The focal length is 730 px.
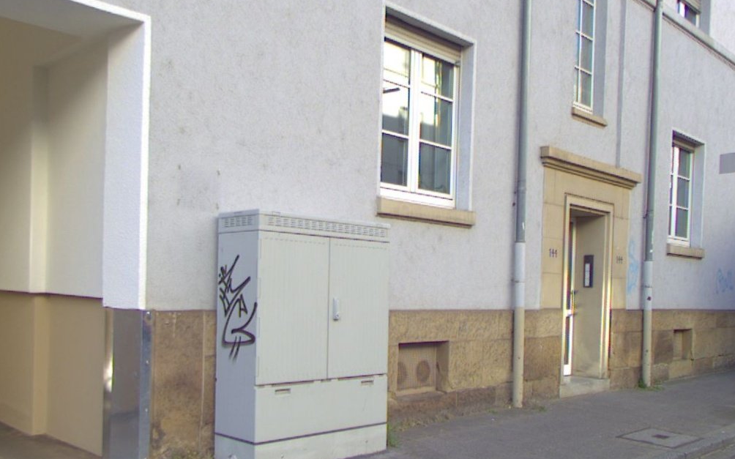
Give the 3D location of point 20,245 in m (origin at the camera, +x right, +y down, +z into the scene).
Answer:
(-3.02, 0.13, 6.16)

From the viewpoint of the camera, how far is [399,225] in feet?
23.0

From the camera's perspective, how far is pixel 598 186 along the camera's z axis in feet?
32.6

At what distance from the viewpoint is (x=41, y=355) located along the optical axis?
611 cm

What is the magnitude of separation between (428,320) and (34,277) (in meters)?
3.70

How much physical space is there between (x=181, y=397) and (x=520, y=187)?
487 cm

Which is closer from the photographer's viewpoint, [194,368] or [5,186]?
[194,368]

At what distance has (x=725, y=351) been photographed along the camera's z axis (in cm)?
1355

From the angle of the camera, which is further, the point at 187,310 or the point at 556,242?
the point at 556,242

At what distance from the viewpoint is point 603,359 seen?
1019 cm

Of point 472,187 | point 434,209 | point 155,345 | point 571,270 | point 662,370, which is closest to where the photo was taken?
point 155,345

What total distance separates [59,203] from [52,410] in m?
1.73

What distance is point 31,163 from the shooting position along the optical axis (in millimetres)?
6044

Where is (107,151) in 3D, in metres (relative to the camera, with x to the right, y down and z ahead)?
(-1.91, -0.54, 5.27)

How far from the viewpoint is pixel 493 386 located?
808 centimetres

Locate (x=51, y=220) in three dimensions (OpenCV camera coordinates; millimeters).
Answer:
(-2684, -74, 6045)

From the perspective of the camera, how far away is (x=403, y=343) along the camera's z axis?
724cm

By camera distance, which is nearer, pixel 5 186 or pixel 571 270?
pixel 5 186

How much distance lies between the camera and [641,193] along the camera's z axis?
11.0m

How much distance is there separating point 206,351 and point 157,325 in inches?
18.0

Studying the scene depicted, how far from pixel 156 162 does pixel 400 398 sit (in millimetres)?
3290

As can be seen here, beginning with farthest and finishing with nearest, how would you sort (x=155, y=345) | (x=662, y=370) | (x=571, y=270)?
(x=662, y=370) > (x=571, y=270) > (x=155, y=345)

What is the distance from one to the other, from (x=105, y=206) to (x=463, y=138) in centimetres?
412
